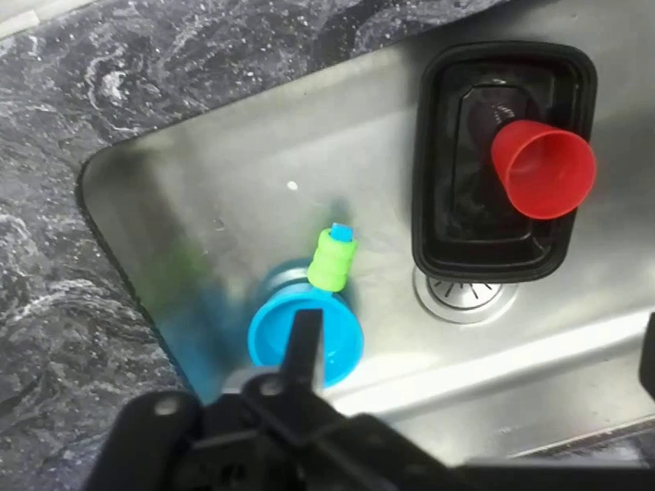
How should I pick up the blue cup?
Grasp it by the green grip on its handle and keep it level in case it holds liquid.
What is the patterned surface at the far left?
It is a dark grey, marble-patterned countertop.
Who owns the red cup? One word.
Unknown
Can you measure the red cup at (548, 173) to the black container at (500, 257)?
About 3.9 inches.
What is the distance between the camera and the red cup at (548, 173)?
About 20.5 inches.
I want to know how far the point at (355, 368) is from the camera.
About 26.6 inches.
